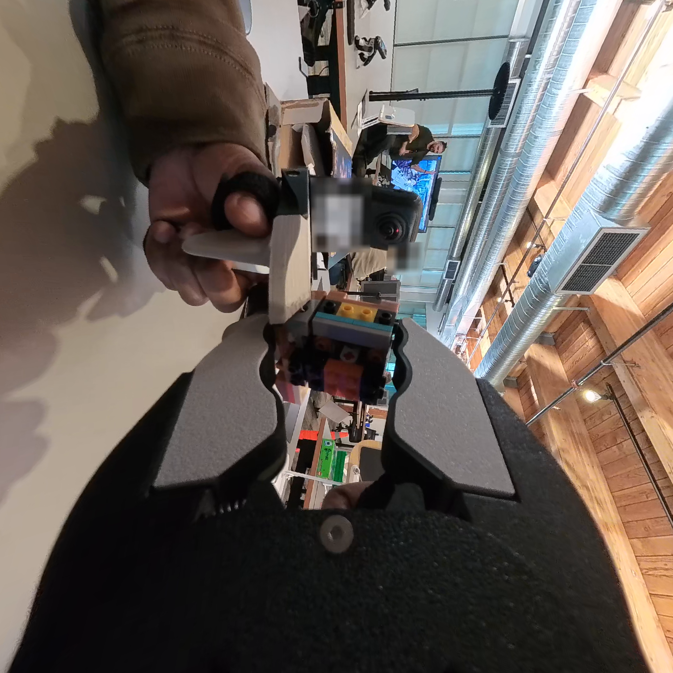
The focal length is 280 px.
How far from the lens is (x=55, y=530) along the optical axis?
0.17 meters

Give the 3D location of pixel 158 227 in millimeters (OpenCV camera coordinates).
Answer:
(-109, -67, 173)

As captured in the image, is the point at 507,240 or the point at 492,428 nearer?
the point at 492,428

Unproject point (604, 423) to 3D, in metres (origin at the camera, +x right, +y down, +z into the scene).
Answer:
(2.856, 0.933, 3.013)

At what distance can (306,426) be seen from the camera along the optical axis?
4.26 meters

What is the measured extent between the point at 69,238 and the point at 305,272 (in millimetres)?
153

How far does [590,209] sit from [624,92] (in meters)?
1.74

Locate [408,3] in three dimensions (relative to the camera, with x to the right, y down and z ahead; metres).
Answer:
(1.111, -5.111, 4.336)

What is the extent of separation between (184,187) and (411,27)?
21.819 feet

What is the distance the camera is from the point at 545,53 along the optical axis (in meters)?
3.50

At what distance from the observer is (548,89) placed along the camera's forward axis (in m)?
3.45

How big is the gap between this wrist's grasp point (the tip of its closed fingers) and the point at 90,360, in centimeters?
16.8

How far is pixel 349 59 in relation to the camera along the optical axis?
4.689 ft

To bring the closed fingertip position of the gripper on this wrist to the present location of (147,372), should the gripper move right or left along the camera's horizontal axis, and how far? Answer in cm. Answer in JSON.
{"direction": "left", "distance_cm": 15.5}

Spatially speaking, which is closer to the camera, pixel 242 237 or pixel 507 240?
pixel 242 237

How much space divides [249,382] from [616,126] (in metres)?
4.71

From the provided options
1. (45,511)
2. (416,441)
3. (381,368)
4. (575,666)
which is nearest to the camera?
(575,666)

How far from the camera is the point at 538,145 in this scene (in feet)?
12.20

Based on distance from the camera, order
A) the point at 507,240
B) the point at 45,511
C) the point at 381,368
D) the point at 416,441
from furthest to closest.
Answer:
the point at 507,240 → the point at 45,511 → the point at 381,368 → the point at 416,441

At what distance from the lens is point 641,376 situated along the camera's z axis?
7.439 feet

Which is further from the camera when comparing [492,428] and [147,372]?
[147,372]

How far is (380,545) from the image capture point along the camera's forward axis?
0.05 metres

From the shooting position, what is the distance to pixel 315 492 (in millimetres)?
1696

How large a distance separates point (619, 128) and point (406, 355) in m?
4.60

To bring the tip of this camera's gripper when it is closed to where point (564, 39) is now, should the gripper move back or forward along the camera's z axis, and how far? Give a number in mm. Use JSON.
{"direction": "forward", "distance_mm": 3222}

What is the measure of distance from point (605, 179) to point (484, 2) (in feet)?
13.70

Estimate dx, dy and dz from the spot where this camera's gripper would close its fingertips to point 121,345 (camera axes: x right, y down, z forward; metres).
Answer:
(-0.157, 0.015, 0.062)
